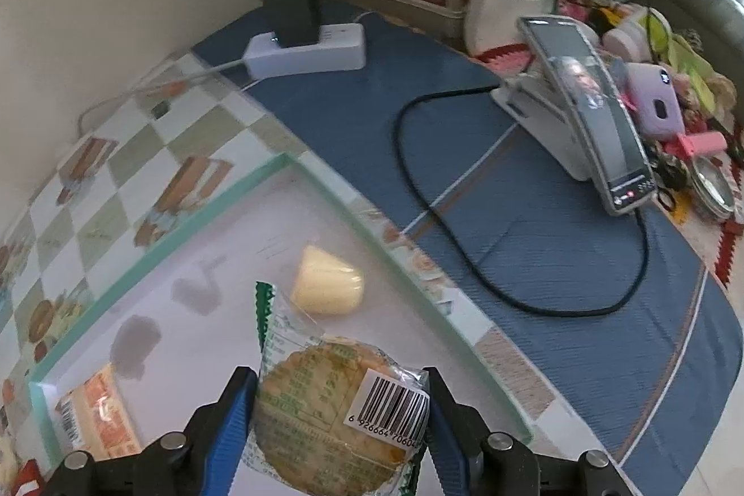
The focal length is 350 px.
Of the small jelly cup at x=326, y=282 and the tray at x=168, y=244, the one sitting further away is the tray.
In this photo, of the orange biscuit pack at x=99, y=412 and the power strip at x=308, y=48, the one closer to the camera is the orange biscuit pack.
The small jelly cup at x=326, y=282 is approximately 39 mm in width.
